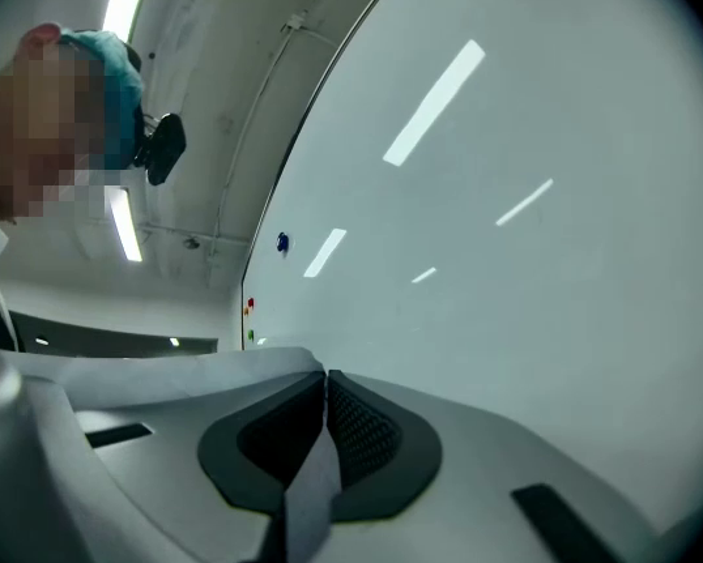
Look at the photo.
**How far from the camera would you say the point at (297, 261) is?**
236 mm

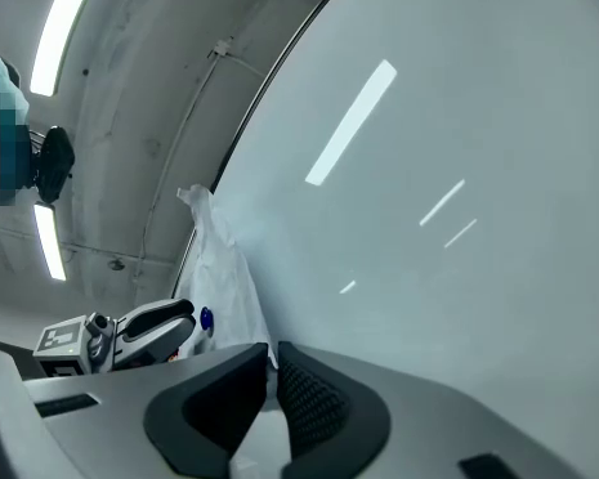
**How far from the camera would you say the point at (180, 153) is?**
1397 mm

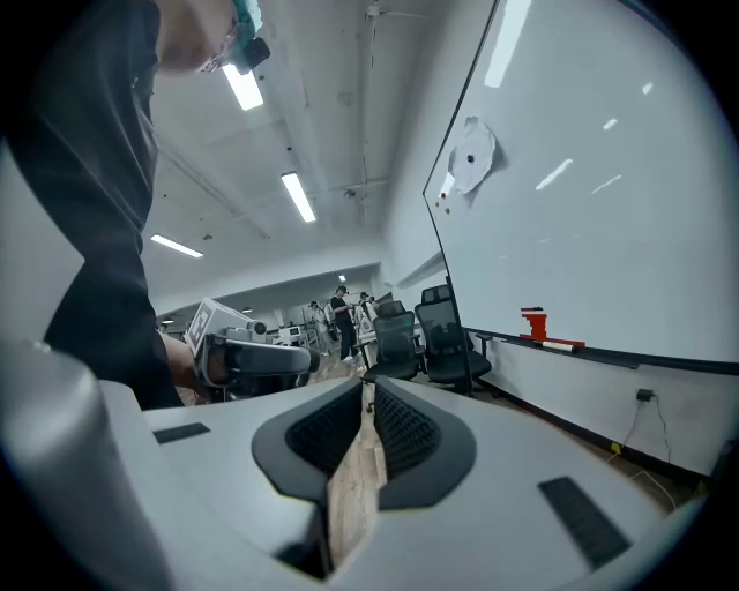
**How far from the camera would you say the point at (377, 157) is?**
2149 mm

